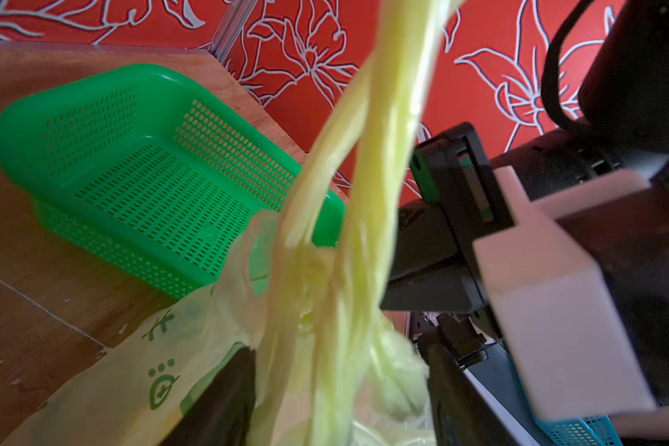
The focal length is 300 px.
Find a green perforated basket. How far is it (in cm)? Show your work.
Position in the image: (147, 172)
Opposite edges: (74, 243), (200, 85)
Span in the image = sqrt((200 - 74)^2 + (243 - 85)^2) = 202 px
True span: about 24.4 cm
Depth = focal length * true span / span in the image = 300 * 24.4 / 202 = 36.2 cm
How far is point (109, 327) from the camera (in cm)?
27.5
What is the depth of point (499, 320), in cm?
7.0
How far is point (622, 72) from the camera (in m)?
0.131
